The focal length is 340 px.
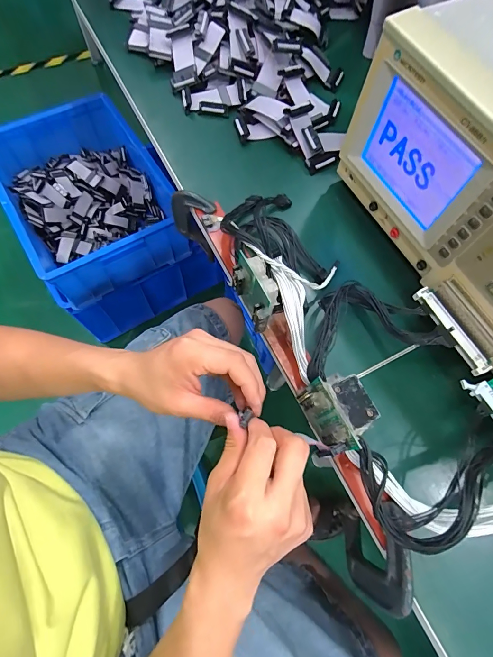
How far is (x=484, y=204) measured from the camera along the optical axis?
290 mm

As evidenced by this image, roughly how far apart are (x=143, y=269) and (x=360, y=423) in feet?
2.465

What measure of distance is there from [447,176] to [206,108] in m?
0.345

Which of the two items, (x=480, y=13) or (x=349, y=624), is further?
(x=349, y=624)

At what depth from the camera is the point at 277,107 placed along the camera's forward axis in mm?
483

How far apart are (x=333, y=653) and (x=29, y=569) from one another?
0.400 m

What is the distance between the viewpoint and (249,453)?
24.8 centimetres

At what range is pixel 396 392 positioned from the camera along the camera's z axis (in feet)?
1.201

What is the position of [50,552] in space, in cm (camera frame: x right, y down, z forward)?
(-17.1, 19.5, 29.8)

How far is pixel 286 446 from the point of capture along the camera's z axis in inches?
10.16

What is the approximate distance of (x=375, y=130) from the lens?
363 millimetres

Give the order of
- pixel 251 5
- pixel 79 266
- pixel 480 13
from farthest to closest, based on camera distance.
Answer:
pixel 79 266 → pixel 251 5 → pixel 480 13

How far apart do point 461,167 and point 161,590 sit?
51.5 cm

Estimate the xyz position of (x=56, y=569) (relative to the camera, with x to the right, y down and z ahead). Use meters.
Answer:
(-0.163, 0.207, 0.293)

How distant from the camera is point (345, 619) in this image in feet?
1.590

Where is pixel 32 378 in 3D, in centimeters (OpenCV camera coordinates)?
(-22.2, 5.1, 35.4)

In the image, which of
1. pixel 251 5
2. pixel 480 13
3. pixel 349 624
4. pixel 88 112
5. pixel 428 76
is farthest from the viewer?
pixel 88 112

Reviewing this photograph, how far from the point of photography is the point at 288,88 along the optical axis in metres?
0.486

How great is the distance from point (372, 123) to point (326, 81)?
0.762 ft

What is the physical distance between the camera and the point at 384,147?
362 millimetres

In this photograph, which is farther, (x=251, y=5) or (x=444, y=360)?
(x=251, y=5)

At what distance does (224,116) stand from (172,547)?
0.597 metres

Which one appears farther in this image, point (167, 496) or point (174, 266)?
point (174, 266)
